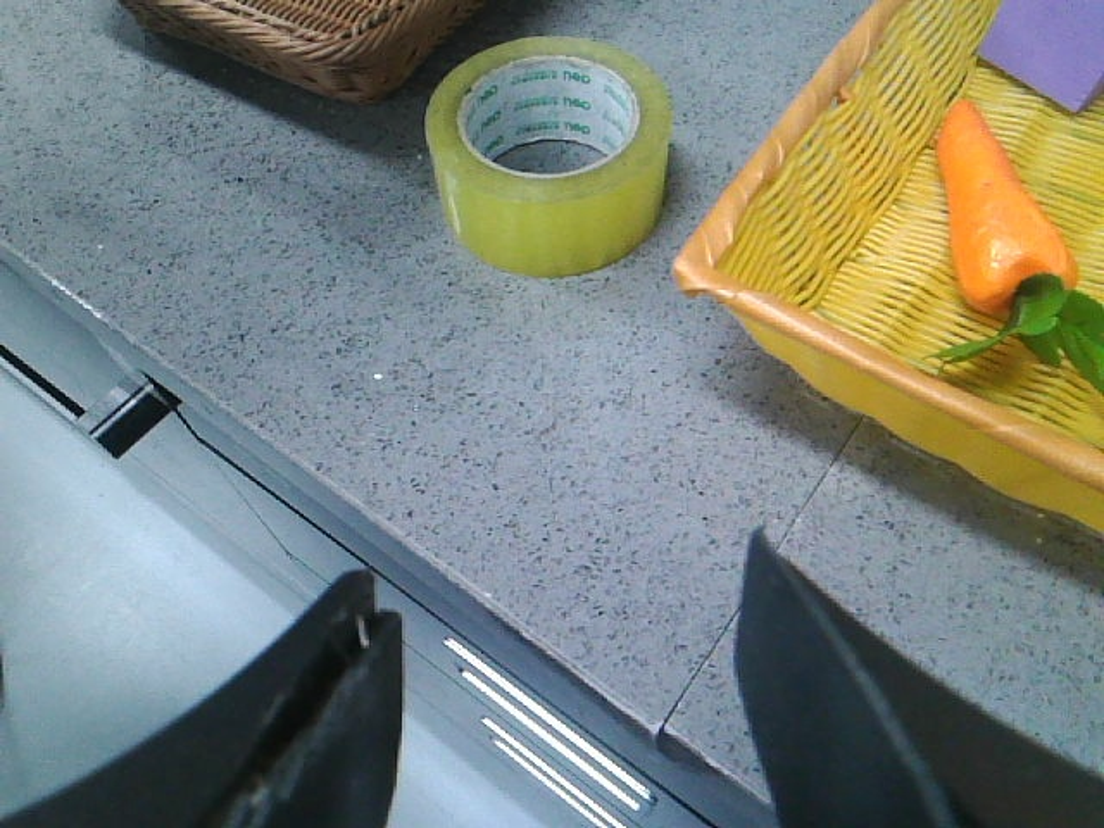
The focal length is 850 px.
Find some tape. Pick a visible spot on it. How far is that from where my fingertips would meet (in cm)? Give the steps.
Where the fingertips would meet: pixel (568, 627), depth ≈ 11.7 cm
Tape: pixel (530, 90), depth ≈ 41.6 cm
Forward = object depth - fingertip depth = 41.6 - 11.7 = 29.9 cm
Right of the fingertips ≈ -1.1 cm
Down from the fingertips ≈ -18.0 cm
Distance = √(forward² + right² + down²) = √(29.9² + (-1.1)² + (-18.0)²) = 34.9 cm
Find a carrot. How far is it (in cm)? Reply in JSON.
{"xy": [1013, 263], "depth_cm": 32.3}
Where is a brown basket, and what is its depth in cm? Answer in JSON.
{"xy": [347, 50], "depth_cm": 38.7}
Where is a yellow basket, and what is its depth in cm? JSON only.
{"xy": [821, 245], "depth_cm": 35.3}
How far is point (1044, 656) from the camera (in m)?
0.296
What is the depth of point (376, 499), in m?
0.337
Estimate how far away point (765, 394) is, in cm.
35.6
